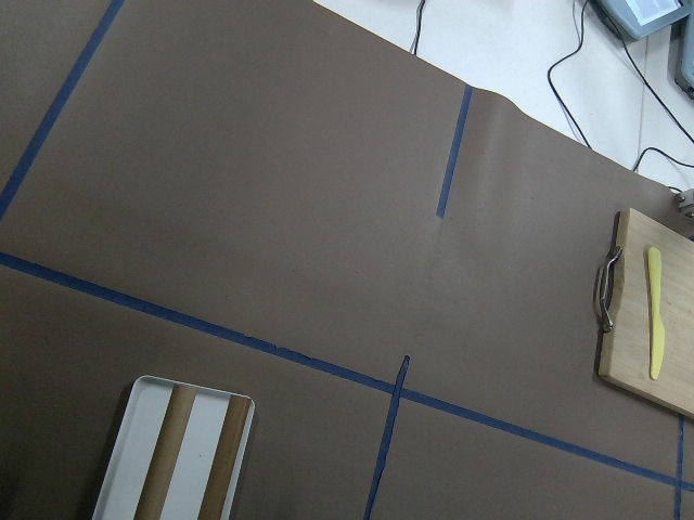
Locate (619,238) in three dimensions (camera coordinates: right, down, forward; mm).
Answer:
(364, -32, 674)

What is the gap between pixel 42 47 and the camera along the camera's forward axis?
0.47 meters

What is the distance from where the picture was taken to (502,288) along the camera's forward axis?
1.955 ft

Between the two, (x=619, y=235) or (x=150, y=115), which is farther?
(x=619, y=235)

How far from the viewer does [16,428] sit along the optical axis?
15.68 inches

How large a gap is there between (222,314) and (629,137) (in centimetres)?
80.5

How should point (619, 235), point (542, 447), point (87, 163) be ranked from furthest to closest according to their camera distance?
point (619, 235) → point (542, 447) → point (87, 163)

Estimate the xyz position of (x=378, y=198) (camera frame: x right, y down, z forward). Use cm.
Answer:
(3.5, -7.2, 56.5)

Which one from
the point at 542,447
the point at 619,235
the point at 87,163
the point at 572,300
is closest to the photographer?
the point at 87,163

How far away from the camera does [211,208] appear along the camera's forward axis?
496 millimetres

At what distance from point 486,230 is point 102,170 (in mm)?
421

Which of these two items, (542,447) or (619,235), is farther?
(619,235)

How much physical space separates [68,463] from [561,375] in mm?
515

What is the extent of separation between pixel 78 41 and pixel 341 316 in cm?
37.2

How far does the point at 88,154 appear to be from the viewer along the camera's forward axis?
466mm

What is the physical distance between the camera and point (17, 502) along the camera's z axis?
38.7 centimetres

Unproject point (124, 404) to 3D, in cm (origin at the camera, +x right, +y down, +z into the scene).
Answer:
(-19.0, 12.1, 42.9)

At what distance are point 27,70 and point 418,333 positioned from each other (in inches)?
17.99

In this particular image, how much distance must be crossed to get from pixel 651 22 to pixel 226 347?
3.269 ft

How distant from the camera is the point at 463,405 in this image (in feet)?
1.78

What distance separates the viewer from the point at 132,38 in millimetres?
507

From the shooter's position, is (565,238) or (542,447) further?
(565,238)

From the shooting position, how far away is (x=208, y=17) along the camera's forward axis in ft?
1.78
